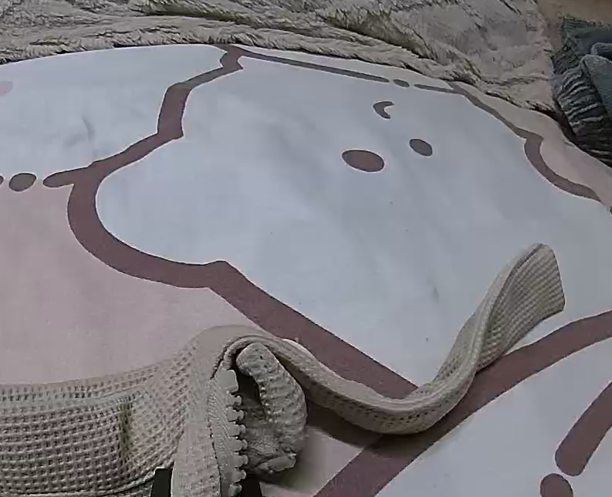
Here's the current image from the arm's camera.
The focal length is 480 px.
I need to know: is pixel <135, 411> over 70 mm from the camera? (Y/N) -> Y
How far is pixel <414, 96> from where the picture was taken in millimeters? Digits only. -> 344
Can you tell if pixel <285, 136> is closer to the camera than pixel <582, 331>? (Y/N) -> N
